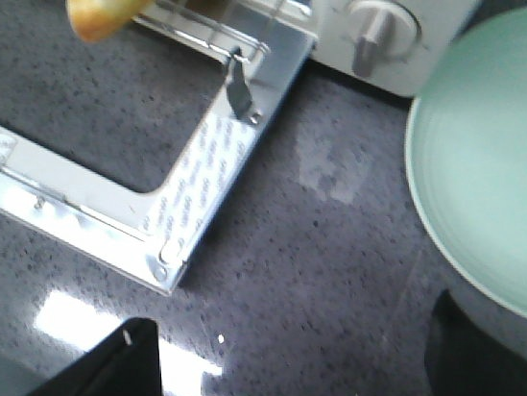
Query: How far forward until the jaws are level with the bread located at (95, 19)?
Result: 5.1 in
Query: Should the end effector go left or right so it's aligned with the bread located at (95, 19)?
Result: left
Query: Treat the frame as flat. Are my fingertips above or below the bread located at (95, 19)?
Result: below
